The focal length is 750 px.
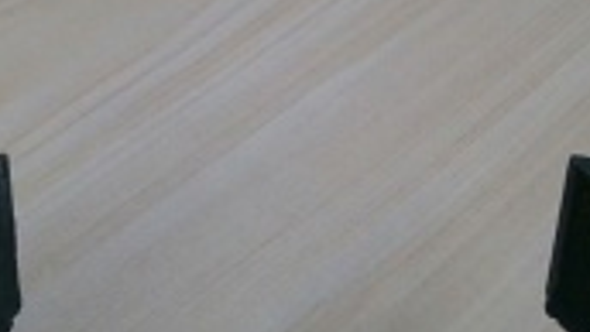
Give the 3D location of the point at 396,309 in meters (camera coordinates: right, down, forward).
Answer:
(0.022, 0.032, 0.172)

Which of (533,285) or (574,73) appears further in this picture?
(574,73)

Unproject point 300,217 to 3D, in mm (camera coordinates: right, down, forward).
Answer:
(1, 12, 182)

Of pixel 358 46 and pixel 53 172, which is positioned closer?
pixel 53 172

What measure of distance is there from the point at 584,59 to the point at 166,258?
14.3 centimetres

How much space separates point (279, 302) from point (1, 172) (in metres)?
0.088

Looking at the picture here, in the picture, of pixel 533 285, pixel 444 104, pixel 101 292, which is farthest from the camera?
pixel 444 104

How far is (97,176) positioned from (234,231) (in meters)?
0.036

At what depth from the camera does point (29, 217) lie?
0.168m

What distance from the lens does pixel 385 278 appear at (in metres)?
0.176

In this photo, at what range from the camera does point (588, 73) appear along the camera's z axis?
23.0 cm

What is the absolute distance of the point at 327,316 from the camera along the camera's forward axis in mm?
167

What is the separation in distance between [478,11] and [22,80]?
140mm

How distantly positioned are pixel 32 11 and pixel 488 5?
140mm

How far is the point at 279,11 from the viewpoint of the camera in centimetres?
22.3

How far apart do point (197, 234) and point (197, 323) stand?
0.073ft

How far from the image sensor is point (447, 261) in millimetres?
182

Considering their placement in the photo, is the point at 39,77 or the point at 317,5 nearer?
the point at 39,77

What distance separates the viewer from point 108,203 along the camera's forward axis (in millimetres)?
174

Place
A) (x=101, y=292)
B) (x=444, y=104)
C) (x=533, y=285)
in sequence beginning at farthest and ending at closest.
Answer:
(x=444, y=104) → (x=533, y=285) → (x=101, y=292)

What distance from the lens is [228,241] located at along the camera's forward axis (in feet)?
0.571

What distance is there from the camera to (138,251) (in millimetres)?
168

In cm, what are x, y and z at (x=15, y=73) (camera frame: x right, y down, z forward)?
(-7.5, -2.5, 19.2)
